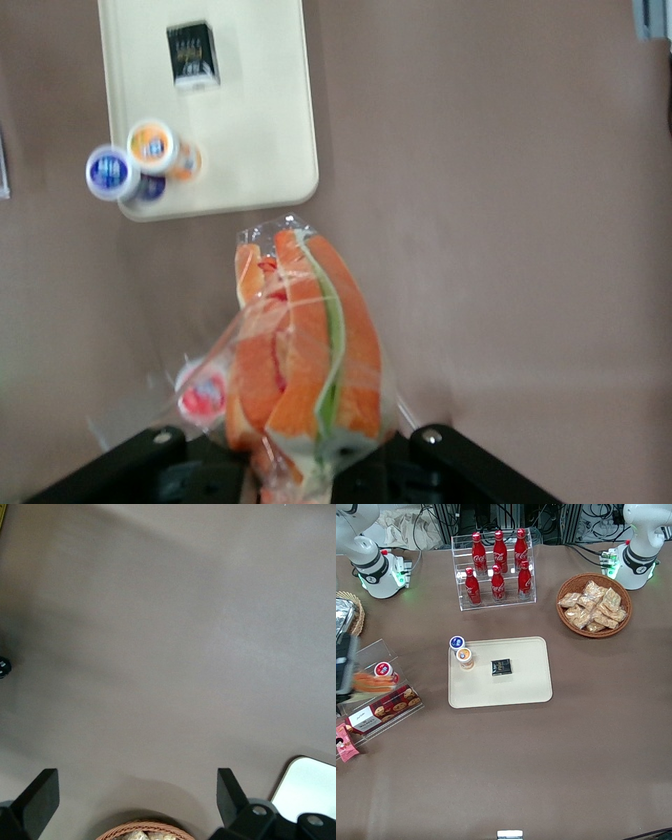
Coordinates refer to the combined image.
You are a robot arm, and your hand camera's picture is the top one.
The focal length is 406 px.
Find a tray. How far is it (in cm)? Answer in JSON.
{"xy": [263, 126], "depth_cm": 52.2}
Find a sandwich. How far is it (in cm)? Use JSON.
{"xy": [305, 336], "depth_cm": 12.0}
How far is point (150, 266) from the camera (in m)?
0.533
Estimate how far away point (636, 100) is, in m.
0.499
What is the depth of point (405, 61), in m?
0.514
